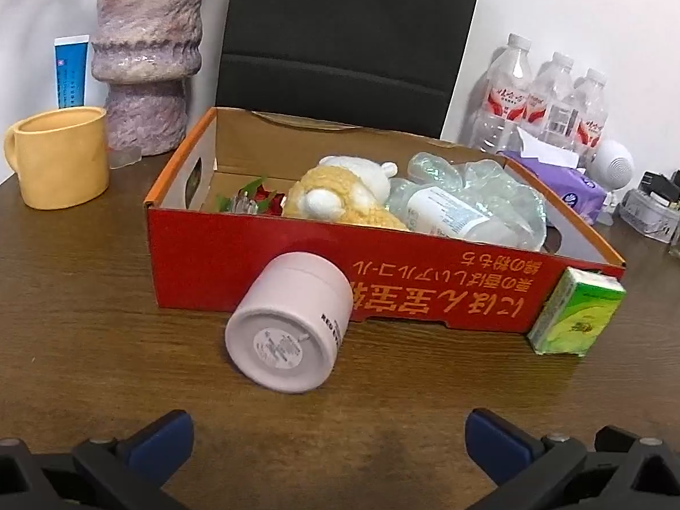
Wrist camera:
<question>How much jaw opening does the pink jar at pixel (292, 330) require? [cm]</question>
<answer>5.2 cm</answer>
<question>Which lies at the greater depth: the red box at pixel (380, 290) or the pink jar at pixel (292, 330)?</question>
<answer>the red box</answer>
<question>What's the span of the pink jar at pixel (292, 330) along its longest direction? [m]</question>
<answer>0.074 m</answer>
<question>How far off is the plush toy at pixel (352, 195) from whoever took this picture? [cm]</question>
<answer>26.9 cm</answer>
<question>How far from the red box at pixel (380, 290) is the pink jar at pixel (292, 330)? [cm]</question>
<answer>8.3 cm</answer>
